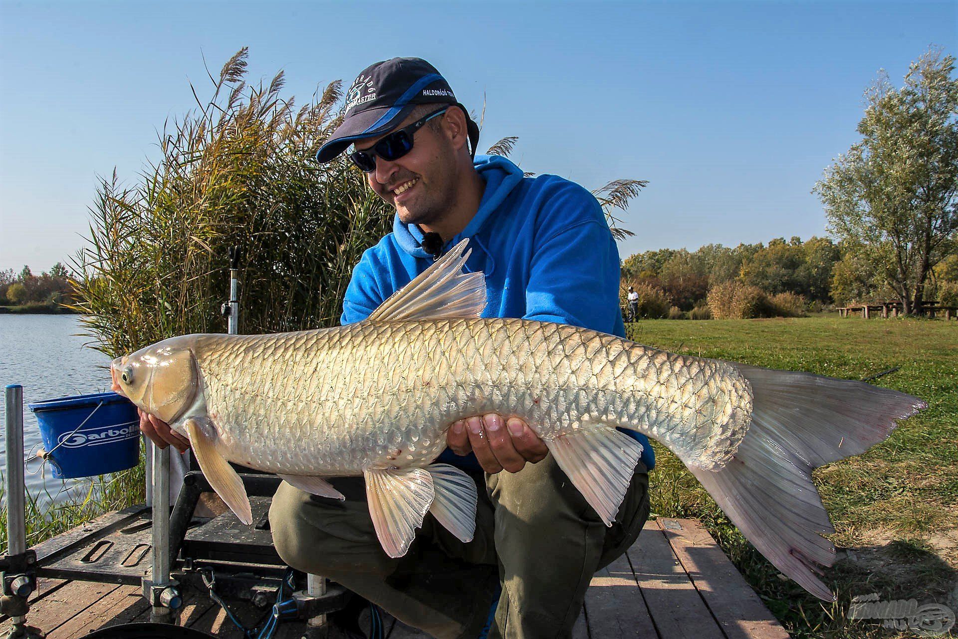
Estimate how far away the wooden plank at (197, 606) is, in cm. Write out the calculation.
Endpoints: (182, 608), (223, 618)
Real size ~ 16.9 cm
Apparent size = sqrt((223 - 182)**2 + (618 - 608)**2) = 42 px
Focal length ~ 630 px
Distance = focal length * real size / apparent size = 630 * 16.9 / 42 = 253.5 cm
